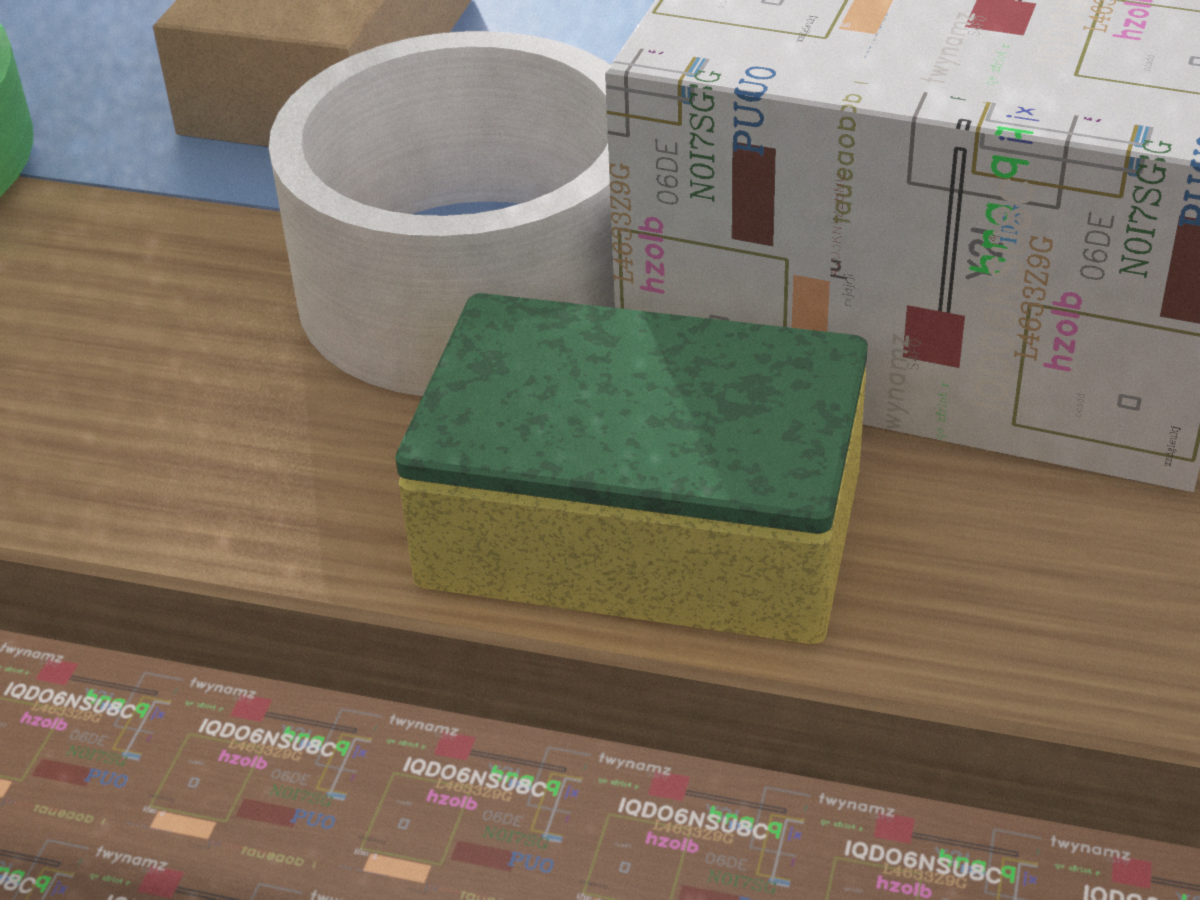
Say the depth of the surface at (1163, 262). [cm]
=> 39.6 cm
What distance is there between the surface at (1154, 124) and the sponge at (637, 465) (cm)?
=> 12.5 cm
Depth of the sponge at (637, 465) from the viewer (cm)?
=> 39.0 cm
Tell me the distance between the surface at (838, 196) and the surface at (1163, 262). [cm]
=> 6.9 cm
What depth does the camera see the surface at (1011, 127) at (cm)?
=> 39.1 cm
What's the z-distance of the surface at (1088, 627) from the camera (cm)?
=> 40.5 cm
